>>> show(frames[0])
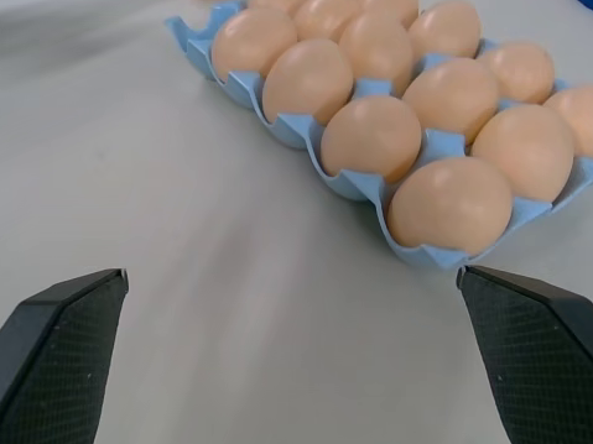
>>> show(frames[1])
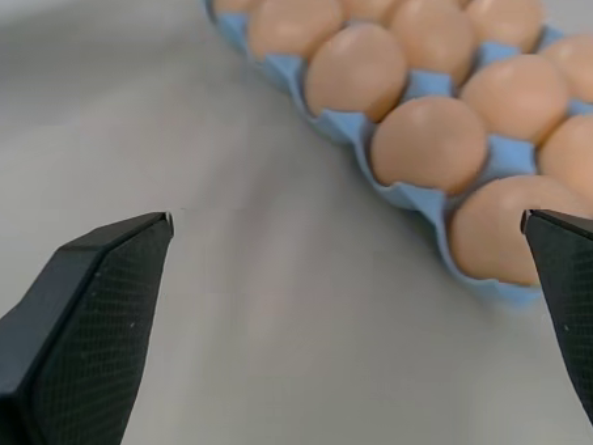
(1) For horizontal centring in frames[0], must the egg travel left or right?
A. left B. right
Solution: A
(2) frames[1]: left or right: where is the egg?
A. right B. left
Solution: A
